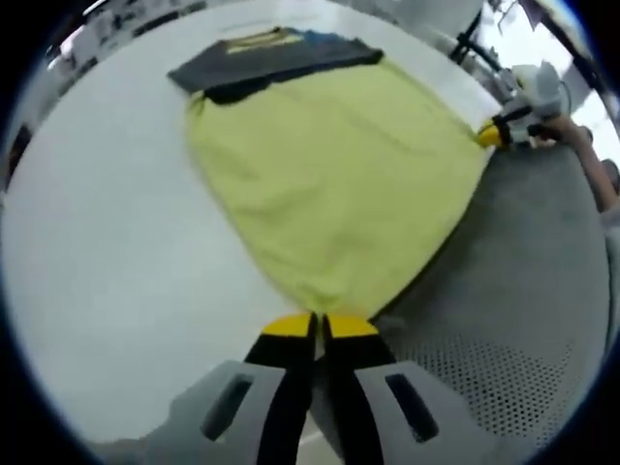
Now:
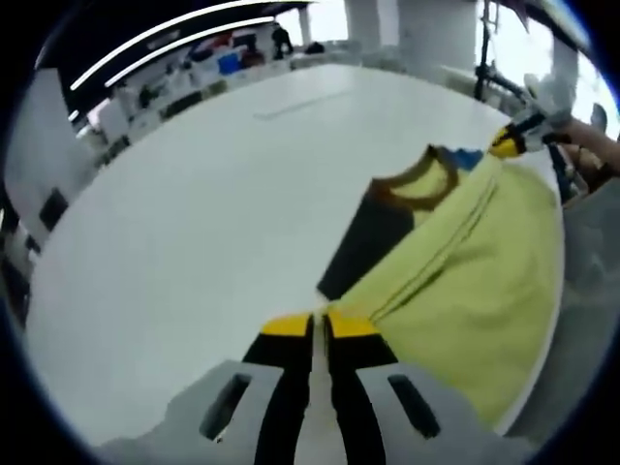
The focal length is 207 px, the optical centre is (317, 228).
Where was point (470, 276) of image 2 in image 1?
[336, 127]
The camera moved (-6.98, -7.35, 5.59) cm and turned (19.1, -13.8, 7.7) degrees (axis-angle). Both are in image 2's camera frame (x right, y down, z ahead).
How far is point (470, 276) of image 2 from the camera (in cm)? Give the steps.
Match in image 1: (336, 127)
Lens distortion: too large to triangulate
Depth by eye: about 12.8 cm
